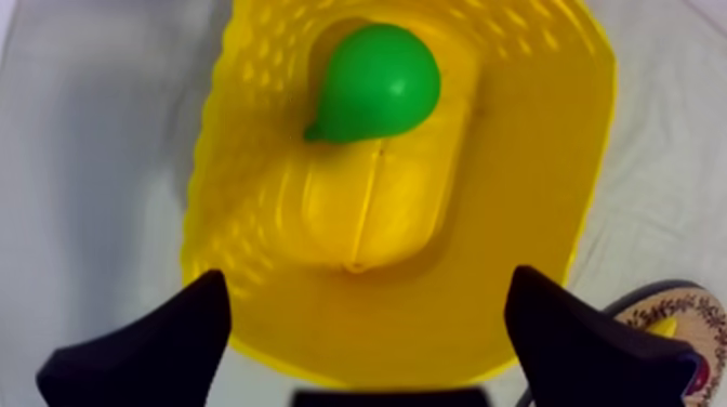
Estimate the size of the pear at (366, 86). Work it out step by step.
Physical span ≈ 6.3 cm
Edge pixels: (325, 73), (433, 109)
Span in pixels = √((433 − 325)² + (109 − 73)²) = 114 px
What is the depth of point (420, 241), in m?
0.303
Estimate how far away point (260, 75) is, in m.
0.208
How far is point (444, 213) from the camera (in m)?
0.300
